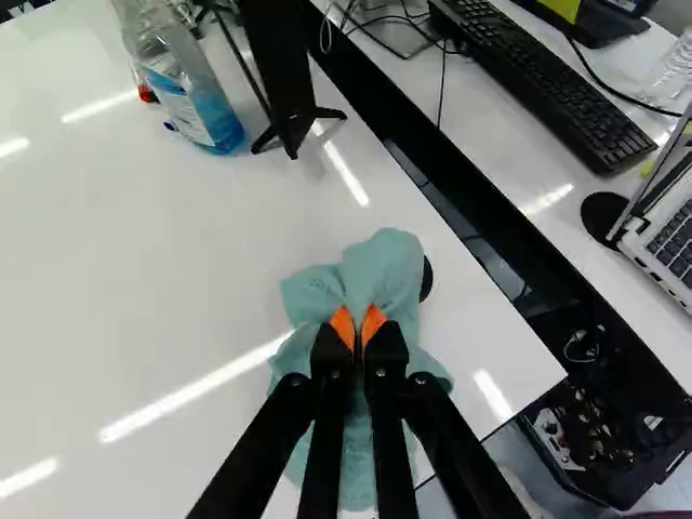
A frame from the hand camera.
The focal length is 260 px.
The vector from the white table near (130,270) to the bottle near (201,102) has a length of 0.219 meters.
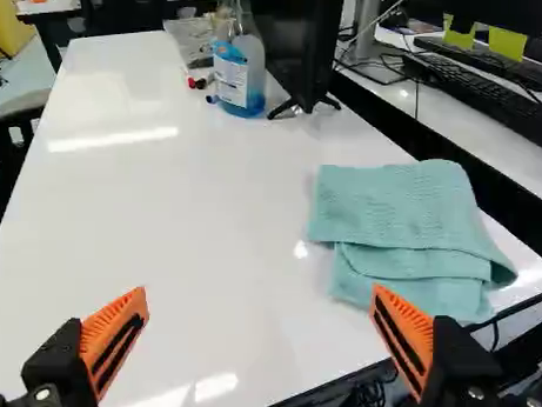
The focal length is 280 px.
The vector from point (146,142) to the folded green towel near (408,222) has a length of 0.406 meters.
